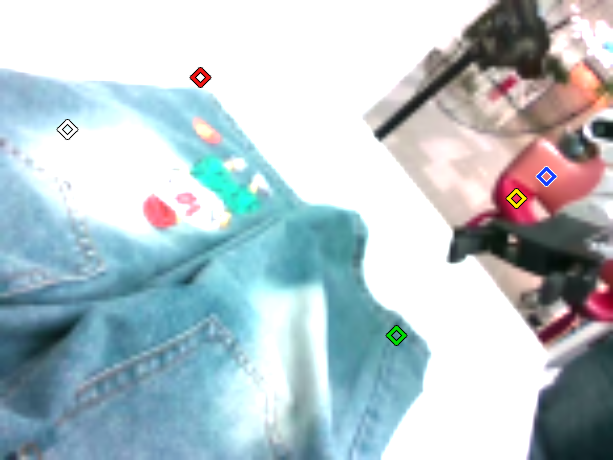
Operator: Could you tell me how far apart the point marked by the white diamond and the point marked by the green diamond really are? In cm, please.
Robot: ~27.9 centimeters
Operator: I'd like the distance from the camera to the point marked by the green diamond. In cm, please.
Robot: ~45.8 centimeters
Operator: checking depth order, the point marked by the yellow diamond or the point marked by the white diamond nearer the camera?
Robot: the point marked by the white diamond
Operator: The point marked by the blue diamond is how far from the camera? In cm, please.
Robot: ~169.4 centimeters
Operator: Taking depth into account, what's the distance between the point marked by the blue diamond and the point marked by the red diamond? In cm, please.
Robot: ~137.5 centimeters
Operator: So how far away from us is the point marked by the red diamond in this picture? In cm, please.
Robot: ~58.0 centimeters
